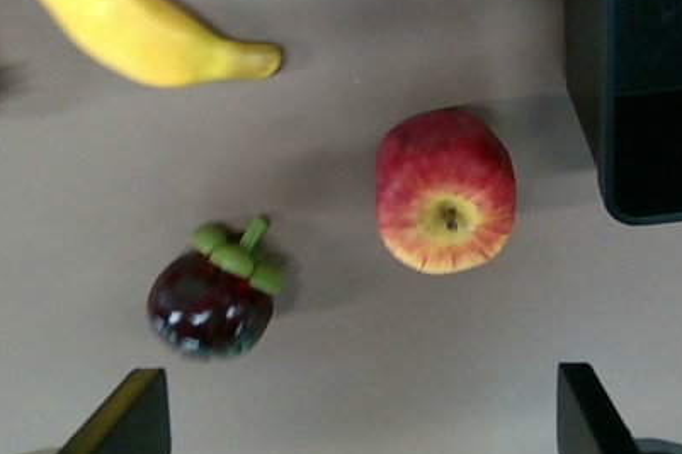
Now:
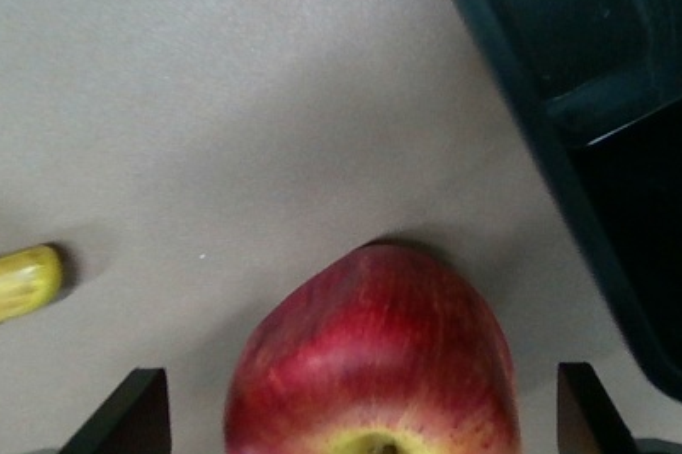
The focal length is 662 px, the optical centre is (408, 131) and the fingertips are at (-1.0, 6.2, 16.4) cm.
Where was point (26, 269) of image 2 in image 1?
[264, 56]
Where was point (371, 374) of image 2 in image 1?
[469, 173]
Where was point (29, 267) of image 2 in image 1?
[266, 56]
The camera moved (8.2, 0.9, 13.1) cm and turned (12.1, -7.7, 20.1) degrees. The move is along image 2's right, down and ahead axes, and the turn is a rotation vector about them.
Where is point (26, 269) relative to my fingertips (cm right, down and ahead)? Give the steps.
Match in image 1: (264, 56)
Lens distortion: small
With the camera's turn undone = (264, 56) rotated by (-12.1, 7.7, -20.1) degrees = (361, 232)
Parallax in x = 361 - 26 = 335 px
Pixels from centre = 361 - 408 = -47 px
Depth = (focal length · move right - pixels from centre · move ahead) / parallax = (662 · 8.2 - (-47) · 13.1) / 335 = (5428.4 - (-615.7)) / 335 = 6044.1 / 335 = 18.0 cm
Right of the camera ≈ -10.5 cm
Down from the camera ≈ 3.8 cm
From the fingertips = (right, down, depth) - fingertips = (-10.5, 3.8, 18.0) - (-1.0, 6.2, 16.4) = (-9.5, -2.4, 1.6) cm
Between the fingers? no
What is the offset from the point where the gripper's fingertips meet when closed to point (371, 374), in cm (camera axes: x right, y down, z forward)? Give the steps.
Match in image 1: (469, 173)
Lens distortion: small
With the camera's turn undone = (469, 173) rotated by (-12.1, 7.7, -20.1) degrees = (599, 276)
Parallax in x = 599 - 371 = 228 px
Pixels from centre = 599 - 408 = 191 px
Depth = (focal length · move right - pixels from centre · move ahead) / parallax = (662 · 8.2 - 191 · 13.1) / 228 = (5428.4 - 2502.1) / 228 = 2926.3 / 228 = 12.8 cm
Right of the camera = (x - centre x) · depth / focal length = (371 - 408) · 12.8 / 662 = -0.7 cm
Down from the camera = (y - centre y) · depth / focal length = (374 - 131) · 12.8 / 662 = 4.7 cm
From the fingertips = (right, down, depth) - fingertips = (-0.7, 4.7, 12.8) - (-1.0, 6.2, 16.4) = (0.3, -1.5, -3.6) cm
Between the fingers? maybe
